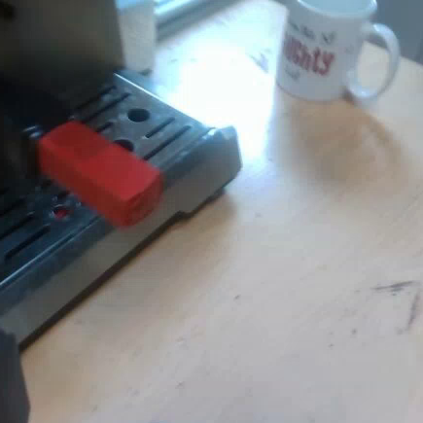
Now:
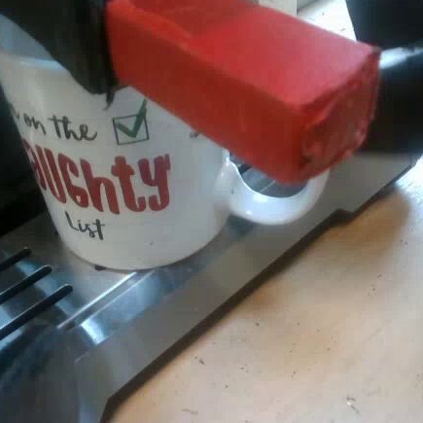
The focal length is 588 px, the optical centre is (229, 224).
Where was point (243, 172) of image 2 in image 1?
hidden
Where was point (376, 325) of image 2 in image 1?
[203, 290]
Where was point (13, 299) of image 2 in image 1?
out of view
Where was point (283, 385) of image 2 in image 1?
[138, 333]
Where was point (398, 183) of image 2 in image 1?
[225, 188]
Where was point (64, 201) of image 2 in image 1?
moved
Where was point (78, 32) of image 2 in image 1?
[21, 151]
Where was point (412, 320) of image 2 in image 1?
[226, 286]
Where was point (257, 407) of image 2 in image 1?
[120, 348]
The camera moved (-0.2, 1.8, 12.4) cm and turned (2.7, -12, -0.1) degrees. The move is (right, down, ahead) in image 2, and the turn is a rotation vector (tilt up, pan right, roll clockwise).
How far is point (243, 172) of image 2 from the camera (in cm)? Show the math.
In image 1: hidden, so can't triangulate
Depth: about 28.3 cm
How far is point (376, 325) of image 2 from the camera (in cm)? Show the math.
In image 1: (203, 290)
Lens distortion: small
Corrected for the turn = (203, 290) rotated by (-2.7, 12, 0.1) degrees = (327, 319)
Shift in x = 327 - 376 = -49 px
Pixels from centre = 327 - 229 = 98 px
Depth = (focal length * move right - pixels from centre * move ahead) / shift = (588 * (-0.2) - 98 * 12.4) / (-49) = (-117.6 - 1215.2) / (-49) = -1332.8 / (-49) = 27.2 cm
